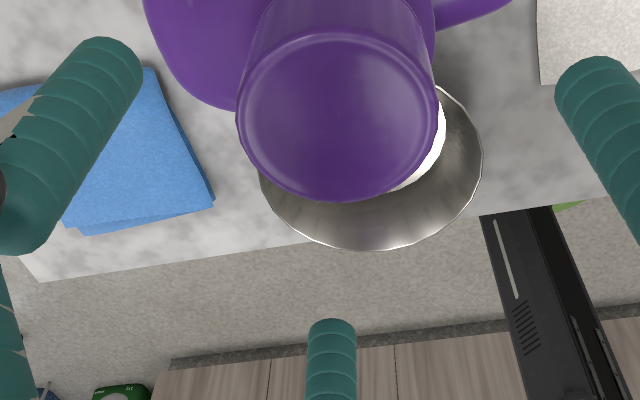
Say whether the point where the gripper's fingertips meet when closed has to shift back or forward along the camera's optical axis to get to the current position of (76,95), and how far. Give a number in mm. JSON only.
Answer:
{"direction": "back", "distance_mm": 37}

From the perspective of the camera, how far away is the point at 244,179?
1.756 ft

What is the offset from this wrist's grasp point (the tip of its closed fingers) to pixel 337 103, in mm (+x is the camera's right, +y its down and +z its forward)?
(0, -23, 23)

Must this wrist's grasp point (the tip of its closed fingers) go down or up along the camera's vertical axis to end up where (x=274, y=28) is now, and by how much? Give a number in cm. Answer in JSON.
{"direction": "up", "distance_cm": 4.4}

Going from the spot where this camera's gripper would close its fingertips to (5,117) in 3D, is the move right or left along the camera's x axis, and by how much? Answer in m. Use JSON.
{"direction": "left", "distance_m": 0.052}

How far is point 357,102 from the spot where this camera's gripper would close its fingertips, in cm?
3.3

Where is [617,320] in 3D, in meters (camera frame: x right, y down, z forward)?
(0.972, 0.394, 1.861)

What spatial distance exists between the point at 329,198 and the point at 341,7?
5.6cm

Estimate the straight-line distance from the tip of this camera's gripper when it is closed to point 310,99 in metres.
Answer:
0.03

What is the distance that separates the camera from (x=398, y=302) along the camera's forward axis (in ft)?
6.60

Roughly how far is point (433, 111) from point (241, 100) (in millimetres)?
52

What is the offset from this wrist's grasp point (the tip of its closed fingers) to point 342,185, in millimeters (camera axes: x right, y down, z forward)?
(2, -2, 41)

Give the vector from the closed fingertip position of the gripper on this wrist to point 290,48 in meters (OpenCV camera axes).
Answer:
(-0.012, -0.035, 0.013)

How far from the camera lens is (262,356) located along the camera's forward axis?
2179 millimetres

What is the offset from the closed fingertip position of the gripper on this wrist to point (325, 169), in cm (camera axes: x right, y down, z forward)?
(-0.3, -0.6, 3.7)

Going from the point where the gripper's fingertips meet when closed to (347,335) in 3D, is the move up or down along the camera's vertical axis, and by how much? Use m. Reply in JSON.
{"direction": "down", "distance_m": 0.041}

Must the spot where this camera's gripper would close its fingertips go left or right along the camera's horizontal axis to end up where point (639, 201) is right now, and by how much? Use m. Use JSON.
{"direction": "right", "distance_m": 0.041}

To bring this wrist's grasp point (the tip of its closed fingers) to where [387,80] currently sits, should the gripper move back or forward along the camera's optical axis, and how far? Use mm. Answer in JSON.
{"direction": "forward", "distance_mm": 18}

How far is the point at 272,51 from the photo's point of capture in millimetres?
144

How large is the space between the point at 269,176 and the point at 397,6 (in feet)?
0.20
